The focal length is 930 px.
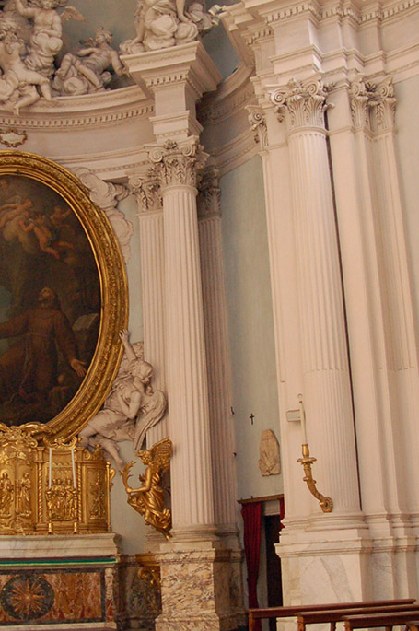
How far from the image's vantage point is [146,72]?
49.1ft

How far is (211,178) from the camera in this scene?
15743 mm

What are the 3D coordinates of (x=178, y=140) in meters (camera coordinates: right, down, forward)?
(-0.50, -2.77, 14.85)

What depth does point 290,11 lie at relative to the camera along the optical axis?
13.3 m

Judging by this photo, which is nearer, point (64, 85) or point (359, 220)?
point (359, 220)

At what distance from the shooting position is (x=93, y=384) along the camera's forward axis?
15.2m

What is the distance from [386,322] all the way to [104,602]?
5608 mm

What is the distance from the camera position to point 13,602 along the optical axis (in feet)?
42.1

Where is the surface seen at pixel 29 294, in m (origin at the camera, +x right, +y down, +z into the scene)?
(-3.01, -0.35, 15.50)

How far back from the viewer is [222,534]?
45.9 ft

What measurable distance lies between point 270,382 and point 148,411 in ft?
6.46

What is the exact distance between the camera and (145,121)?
16.1m

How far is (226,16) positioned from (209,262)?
12.9ft

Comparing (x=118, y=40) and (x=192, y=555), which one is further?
(x=118, y=40)

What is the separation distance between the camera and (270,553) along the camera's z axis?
14.1m

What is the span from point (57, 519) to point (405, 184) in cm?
721

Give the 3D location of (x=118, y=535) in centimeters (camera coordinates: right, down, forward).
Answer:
(-144, 347, 1450)

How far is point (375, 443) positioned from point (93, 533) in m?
4.76

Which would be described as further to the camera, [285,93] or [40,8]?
[40,8]

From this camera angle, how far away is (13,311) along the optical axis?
15.3 meters

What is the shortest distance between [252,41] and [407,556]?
7.57 metres
